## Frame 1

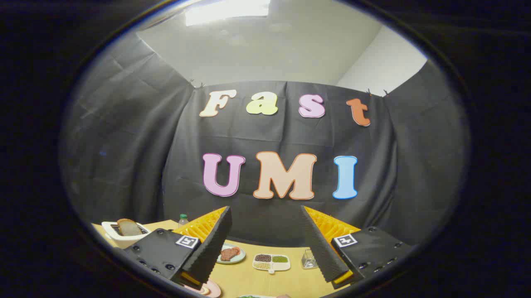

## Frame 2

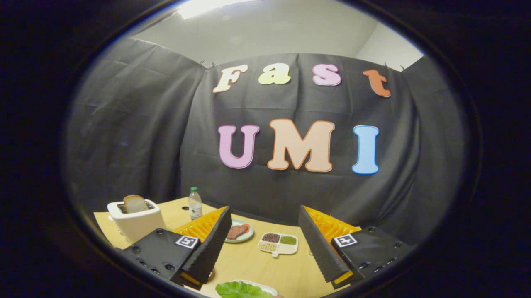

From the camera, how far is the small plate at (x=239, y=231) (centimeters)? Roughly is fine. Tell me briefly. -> The camera is 51 cm from the small plate at (x=239, y=231).
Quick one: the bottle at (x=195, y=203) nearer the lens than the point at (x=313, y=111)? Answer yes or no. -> Yes
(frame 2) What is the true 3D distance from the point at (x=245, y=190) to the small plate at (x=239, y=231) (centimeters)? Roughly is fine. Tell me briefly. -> Best guess: 31 cm.
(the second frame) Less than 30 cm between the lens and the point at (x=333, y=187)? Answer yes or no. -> No
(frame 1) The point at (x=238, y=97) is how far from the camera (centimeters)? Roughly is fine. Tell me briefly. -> That's 89 cm.
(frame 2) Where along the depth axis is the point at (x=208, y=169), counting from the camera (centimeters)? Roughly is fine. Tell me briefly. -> Maybe 86 cm.
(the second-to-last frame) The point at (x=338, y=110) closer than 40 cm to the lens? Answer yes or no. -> No
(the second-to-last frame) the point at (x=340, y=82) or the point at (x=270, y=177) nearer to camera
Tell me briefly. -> Looks like the point at (x=270, y=177).
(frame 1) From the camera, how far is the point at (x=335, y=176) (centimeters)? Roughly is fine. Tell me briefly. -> That's 65 cm.
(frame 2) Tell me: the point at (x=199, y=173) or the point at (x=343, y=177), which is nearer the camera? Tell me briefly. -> The point at (x=343, y=177) sits closer.
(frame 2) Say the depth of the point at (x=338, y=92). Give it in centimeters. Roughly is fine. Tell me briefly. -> The camera is 56 cm from the point at (x=338, y=92).
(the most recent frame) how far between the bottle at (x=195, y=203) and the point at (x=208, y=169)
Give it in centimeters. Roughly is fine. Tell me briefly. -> Roughly 39 cm.
